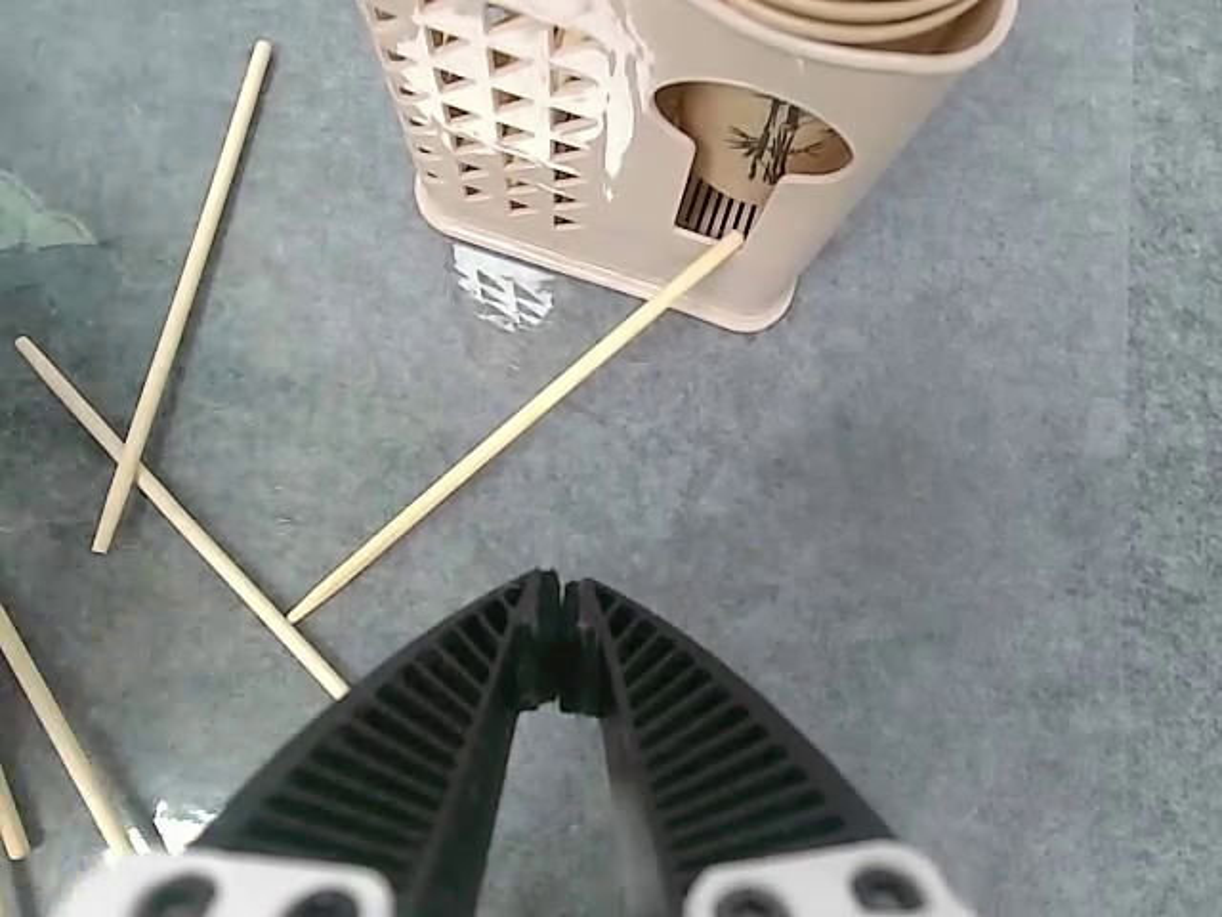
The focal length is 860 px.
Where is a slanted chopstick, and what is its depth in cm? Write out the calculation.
Pixel: (518, 430)
Opposite edges: (290, 620), (739, 235)
Size in pixels = sqrt((739 - 290)^2 + (620 - 235)^2) = 591 px
Physical size ≈ 19.1 cm
Depth = focal length * physical size / size in pixels = 860 * 19.1 / 591 = 27.8 cm
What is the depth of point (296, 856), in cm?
7.9
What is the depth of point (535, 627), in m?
0.121
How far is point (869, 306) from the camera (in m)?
0.326
